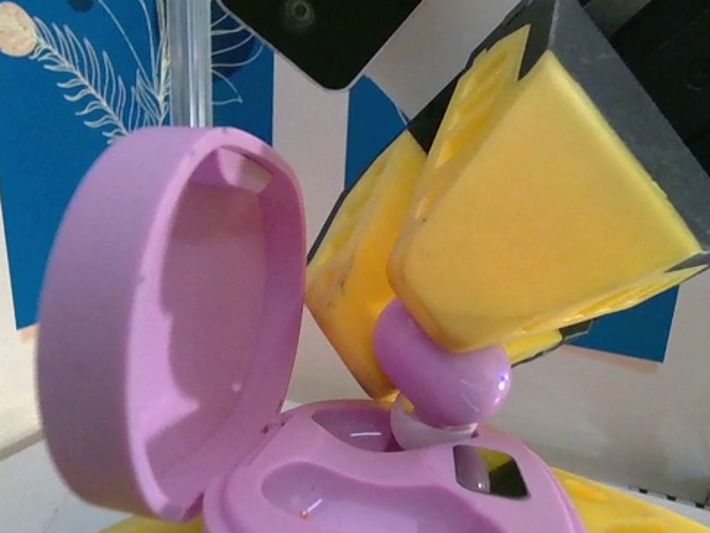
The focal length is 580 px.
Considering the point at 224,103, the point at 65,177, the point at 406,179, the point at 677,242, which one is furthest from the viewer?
the point at 224,103

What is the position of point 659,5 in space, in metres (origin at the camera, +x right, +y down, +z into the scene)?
(0.064, -0.055, 0.118)

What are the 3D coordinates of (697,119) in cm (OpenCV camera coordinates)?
(7.0, -3.0, 11.4)

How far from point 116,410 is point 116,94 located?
74.9 cm

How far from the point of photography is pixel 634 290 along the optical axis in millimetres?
77

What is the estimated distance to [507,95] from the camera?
0.079 m

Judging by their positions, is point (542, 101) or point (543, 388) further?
point (543, 388)

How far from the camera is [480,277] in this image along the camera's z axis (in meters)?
0.071

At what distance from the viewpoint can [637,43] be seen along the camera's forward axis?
4.72 inches

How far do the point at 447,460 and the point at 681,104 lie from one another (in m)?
0.089

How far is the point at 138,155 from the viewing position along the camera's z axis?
0.064 metres

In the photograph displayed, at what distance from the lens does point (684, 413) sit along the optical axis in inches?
24.95

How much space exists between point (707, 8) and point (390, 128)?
0.620 meters

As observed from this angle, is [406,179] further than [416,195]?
Yes

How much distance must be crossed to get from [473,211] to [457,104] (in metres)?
0.037

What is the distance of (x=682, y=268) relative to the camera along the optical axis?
0.079 meters

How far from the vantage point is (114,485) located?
6.2 cm

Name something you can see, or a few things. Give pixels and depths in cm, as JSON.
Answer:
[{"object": "small rounded lilac earbud", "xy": [442, 377], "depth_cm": 7.4}]
